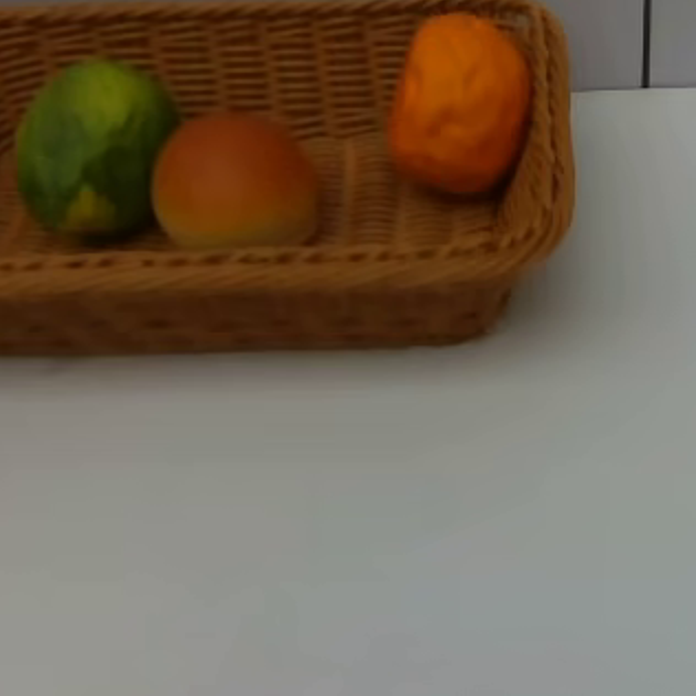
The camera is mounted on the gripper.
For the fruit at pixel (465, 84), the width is 5 centimeters.
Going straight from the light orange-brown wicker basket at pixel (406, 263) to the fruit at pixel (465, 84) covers 10 centimeters.
